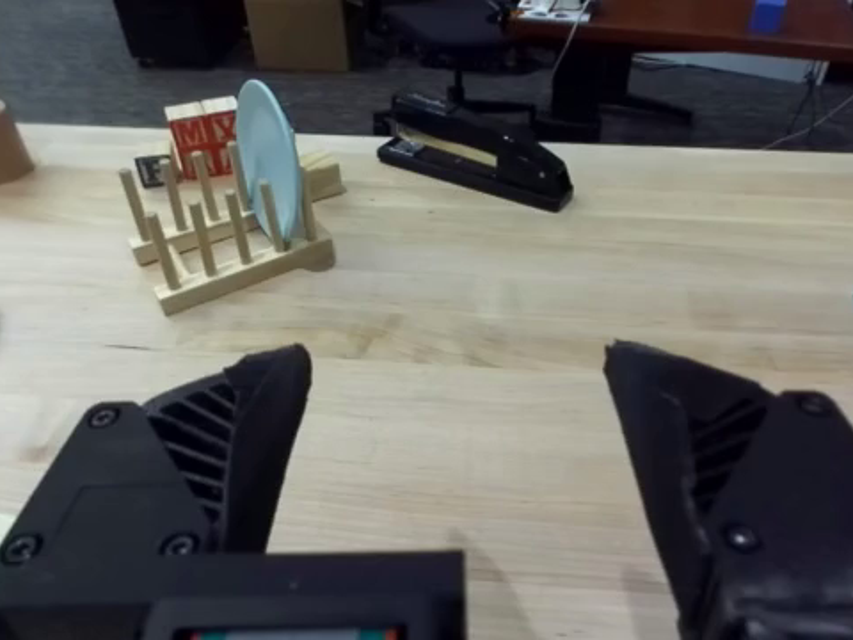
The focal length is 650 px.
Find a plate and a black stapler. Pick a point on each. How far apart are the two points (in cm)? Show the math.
Plate: at (265, 136), depth ≈ 44.4 cm
Black stapler: at (452, 144), depth ≈ 56.3 cm
Offset across the image ≈ 12.9 cm
Depth offset = 56.3 - 44.4 = 11.9 cm
Distance = sqrt(offset across the image^2 + depth offset^2) = sqrt(12.9^2 + 11.9^2) = 17.6 cm
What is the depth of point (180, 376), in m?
0.396
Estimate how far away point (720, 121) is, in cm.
257.3
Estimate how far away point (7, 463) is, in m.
0.346
